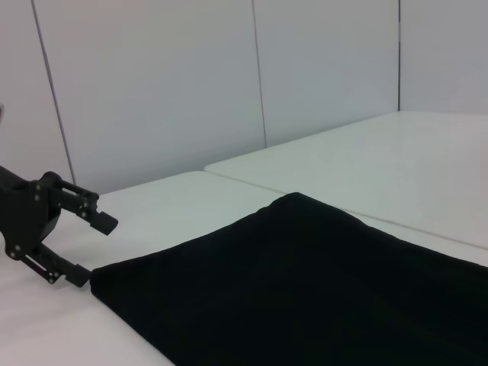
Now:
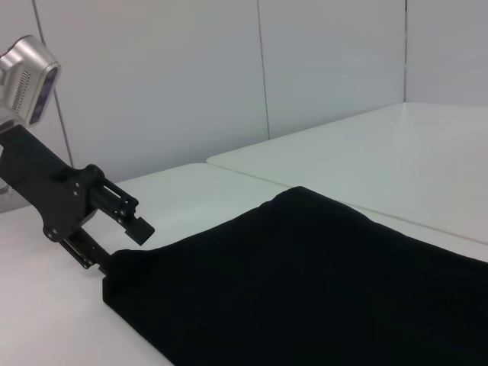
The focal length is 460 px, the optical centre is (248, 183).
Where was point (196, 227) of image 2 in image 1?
[193, 233]
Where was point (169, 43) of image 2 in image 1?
[167, 54]
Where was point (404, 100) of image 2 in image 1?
[398, 108]
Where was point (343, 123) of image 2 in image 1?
[339, 131]
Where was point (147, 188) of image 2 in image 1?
[145, 196]
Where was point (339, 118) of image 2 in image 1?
[335, 126]
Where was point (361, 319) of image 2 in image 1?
[355, 319]
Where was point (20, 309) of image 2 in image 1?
[20, 314]
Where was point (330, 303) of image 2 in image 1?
[325, 304]
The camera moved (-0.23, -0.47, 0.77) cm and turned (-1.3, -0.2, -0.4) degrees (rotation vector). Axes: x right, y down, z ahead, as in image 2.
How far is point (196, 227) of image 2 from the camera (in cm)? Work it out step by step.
In image 1: (193, 233)
Lens distortion: small
With the camera's turn undone = (193, 233) rotated by (1.3, 0.2, 0.4) degrees = (194, 222)
Parallax in y = 222 − 227 = -5 px, too small to triangulate
Estimated depth ≈ 53.6 cm
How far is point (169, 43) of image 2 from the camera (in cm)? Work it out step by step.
In image 1: (167, 54)
Lens distortion: small
With the camera's turn undone = (167, 54) rotated by (1.3, 0.2, 0.4) degrees = (169, 42)
Parallax in y = 42 − 43 = -1 px, too small to triangulate
Estimated depth ≈ 80.2 cm
